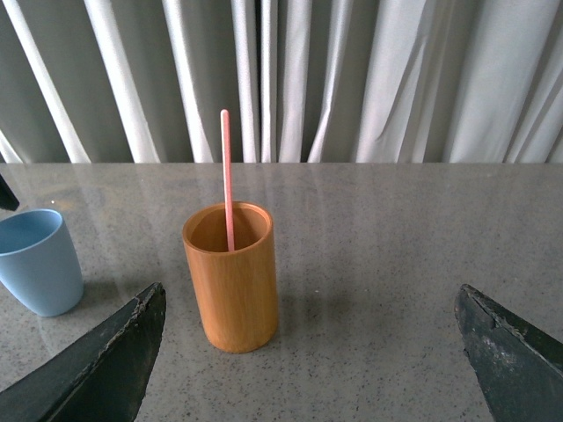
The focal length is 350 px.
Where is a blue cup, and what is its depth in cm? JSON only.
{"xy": [40, 267], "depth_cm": 34.5}
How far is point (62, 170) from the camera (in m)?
0.70
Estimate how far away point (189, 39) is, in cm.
57.9
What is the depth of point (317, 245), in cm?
48.8
